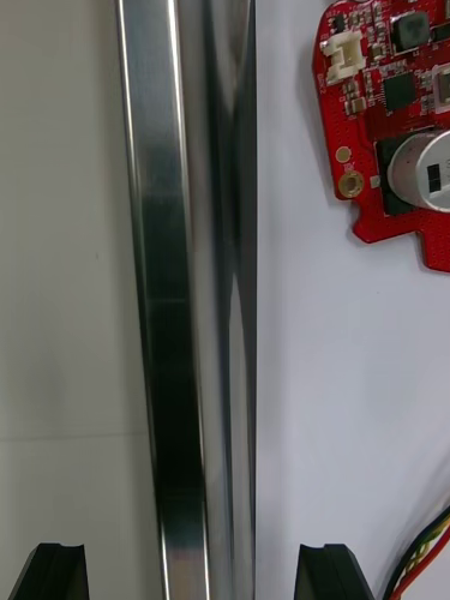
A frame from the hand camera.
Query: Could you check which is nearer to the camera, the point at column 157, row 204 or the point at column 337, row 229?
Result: The point at column 157, row 204 is nearer the lens.
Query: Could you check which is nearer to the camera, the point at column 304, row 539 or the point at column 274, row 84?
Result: The point at column 274, row 84 is nearer the lens.
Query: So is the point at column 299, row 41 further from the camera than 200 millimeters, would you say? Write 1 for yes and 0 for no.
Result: 0
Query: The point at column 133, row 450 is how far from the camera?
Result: I'd say 130 millimeters.
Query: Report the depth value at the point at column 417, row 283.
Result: 123 millimeters, roughly.
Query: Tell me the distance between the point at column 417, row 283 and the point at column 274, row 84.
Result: It comes to 59 millimeters.
